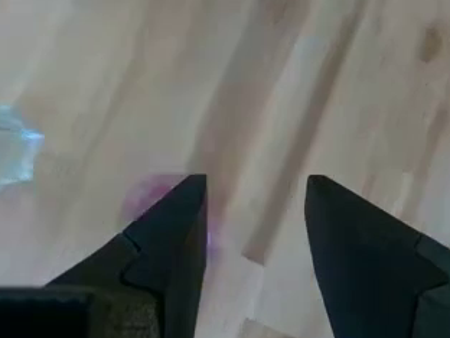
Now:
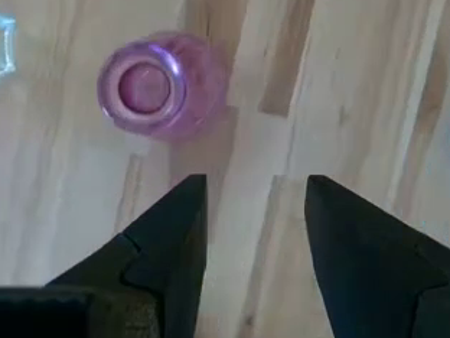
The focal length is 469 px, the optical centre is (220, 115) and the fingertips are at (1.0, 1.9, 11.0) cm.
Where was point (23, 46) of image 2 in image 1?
[43, 161]
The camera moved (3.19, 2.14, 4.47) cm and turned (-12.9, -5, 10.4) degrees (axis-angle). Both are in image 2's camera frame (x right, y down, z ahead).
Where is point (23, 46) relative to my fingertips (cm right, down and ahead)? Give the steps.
In image 1: (43, 161)
Lens distortion: small
Without the rotation = (43, 161) rotated by (12.9, 5, -10.4) degrees = (90, 82)
Disparity in x = 90 - 23 = 67 px
Pixels from centre = 90 - 220 = -130 px
Depth = (focal length * move right - pixels from centre * move ahead) / disparity = (469 * 3.19 - (-130) * 4.47) / 67 = (1496.11 - (-581.1)) / 67 = 2077.21 / 67 = 31.0 cm
Right of the camera = (x - centre x) * depth / focal length = (23 - 220) * 31.0 / 469 = -13.0 cm
Down from the camera = (y - centre y) * depth / focal length = (46 - 115) * 31.0 / 469 = -4.6 cm
Offset = (right, down, depth) - fingertips = (-13.0, -4.6, 31.0) - (1.0, 1.9, 11.0) = (-14.0, -6.5, 20.0) cm
Is that point where the fingertips would close? no
